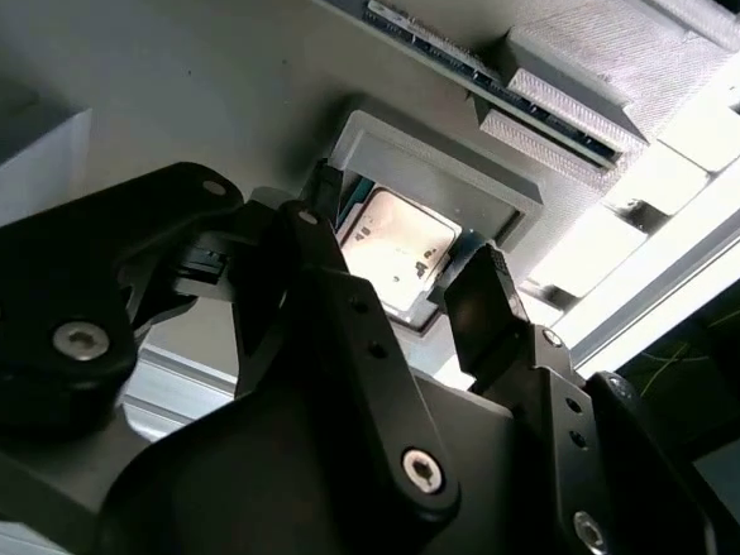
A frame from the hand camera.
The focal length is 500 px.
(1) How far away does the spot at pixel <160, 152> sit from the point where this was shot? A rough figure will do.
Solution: It's about 15cm away.
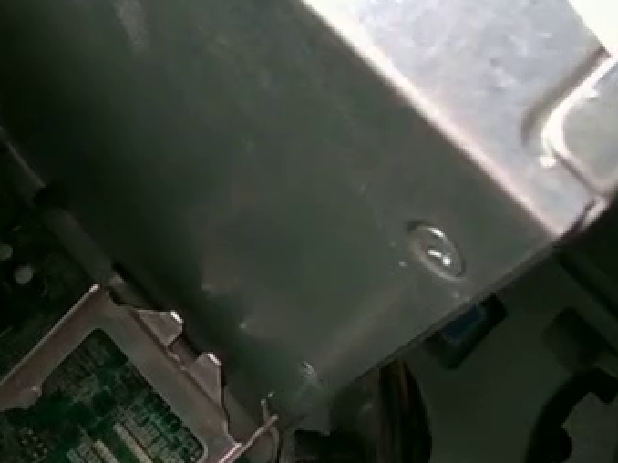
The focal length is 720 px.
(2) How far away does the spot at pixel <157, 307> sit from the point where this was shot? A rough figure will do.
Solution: It's about 19cm away.
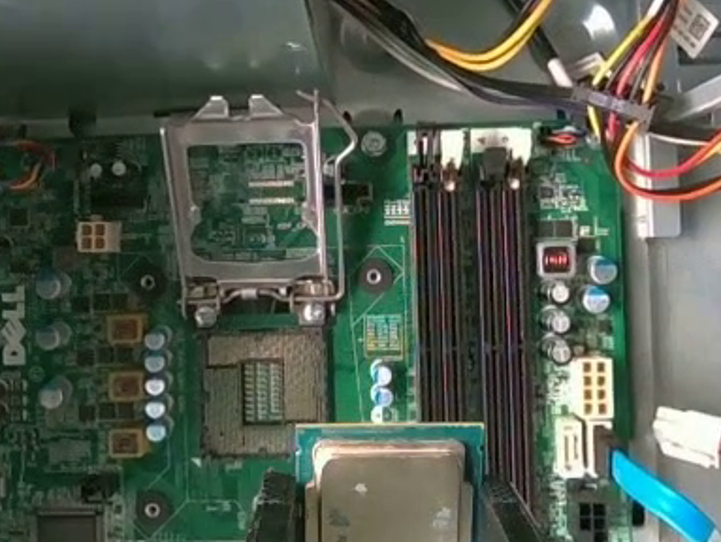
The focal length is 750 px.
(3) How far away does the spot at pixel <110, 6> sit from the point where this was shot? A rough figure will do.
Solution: It's about 14cm away.
